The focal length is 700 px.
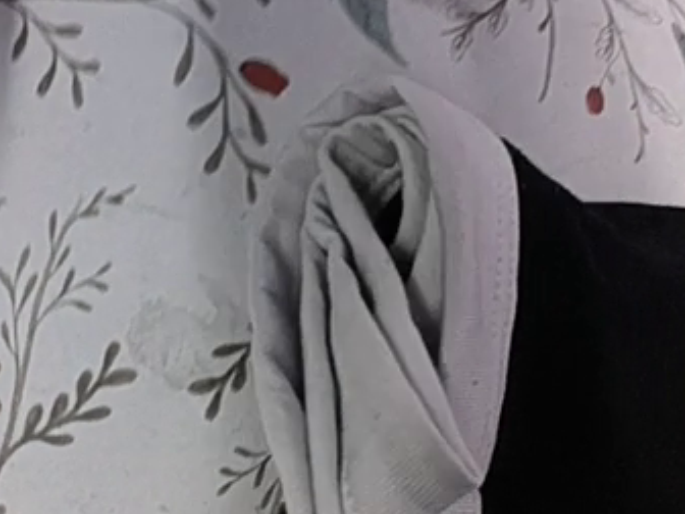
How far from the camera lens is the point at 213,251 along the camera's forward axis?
139 millimetres

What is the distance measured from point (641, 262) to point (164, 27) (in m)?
0.116

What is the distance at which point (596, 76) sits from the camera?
169 mm

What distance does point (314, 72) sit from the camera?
0.152 metres

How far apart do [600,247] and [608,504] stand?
50 millimetres

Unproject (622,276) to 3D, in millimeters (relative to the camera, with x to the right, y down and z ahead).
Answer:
(55, 5, 131)

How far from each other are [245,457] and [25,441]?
4.3cm

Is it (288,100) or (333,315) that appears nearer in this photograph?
(333,315)

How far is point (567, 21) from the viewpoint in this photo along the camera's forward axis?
0.171 metres

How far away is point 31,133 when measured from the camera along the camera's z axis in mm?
136

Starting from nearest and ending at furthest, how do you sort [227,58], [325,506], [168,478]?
[325,506]
[168,478]
[227,58]

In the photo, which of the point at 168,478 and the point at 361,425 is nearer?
the point at 361,425

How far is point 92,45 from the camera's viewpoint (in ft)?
0.467

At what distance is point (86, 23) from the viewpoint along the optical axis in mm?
143

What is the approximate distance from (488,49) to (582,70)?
2.7 centimetres

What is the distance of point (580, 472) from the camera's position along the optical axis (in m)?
0.119

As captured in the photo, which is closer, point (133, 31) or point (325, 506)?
point (325, 506)

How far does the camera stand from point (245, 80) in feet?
0.486

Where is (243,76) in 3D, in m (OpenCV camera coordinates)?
(-0.022, -0.040, 0.148)

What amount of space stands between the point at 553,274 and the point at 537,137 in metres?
0.054

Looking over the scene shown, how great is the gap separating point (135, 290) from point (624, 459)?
0.100m

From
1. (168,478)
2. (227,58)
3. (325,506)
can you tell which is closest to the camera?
(325,506)

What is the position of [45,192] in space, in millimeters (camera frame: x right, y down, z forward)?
(-61, -12, 134)
